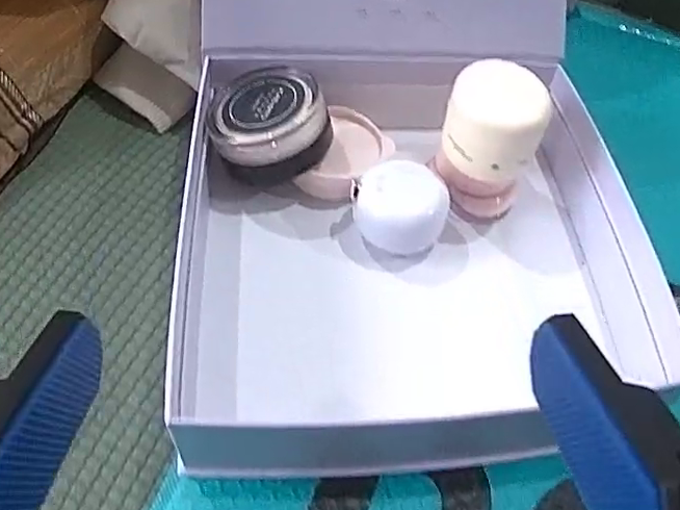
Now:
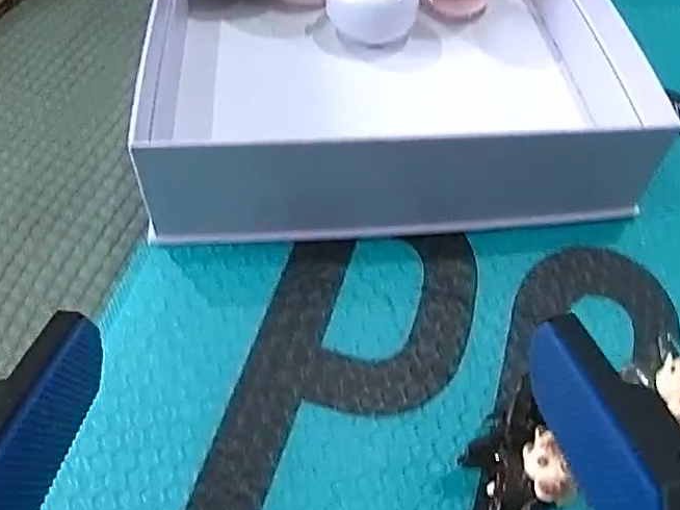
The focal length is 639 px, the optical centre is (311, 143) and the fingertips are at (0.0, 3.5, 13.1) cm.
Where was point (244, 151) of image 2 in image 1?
[279, 428]
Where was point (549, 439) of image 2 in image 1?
out of view
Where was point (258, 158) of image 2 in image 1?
[294, 437]
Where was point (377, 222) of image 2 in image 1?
[400, 461]
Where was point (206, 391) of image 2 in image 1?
out of view
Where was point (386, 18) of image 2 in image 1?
[416, 233]
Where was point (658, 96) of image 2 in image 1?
[679, 334]
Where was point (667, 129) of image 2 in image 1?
out of view
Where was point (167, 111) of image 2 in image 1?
[193, 354]
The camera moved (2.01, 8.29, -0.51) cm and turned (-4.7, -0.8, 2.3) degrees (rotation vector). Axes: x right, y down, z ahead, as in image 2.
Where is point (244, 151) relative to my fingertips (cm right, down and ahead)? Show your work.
Match in image 1: (279, 428)
Lens distortion: too large to triangulate
Depth ≈ 22.5 cm
Right of the camera = (x − centre x) × depth / focal length = (244 − 311) × 22.5 / 639 = -2.4 cm
Down from the camera = (y − centre y) × depth / focal length = (151 − 143) × 22.5 / 639 = 0.3 cm
From the fingertips = (right, down, depth) − fingertips = (-2.4, 0.3, 22.5) − (0.0, 3.5, 13.1) = (-2.4, -3.2, 9.4) cm
Between the fingers? no
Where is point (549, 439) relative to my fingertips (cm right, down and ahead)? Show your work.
Match in image 1: out of view, so can't triangulate
Depth ≈ 17.7 cm
Right of the camera ≈ 7.6 cm
Down from the camera ≈ 9.4 cm
From the fingertips = (right, down, depth) − fingertips = (7.6, 9.4, 17.7) − (0.0, 3.5, 13.1) = (7.6, 5.9, 4.6) cm
Between the fingers? no
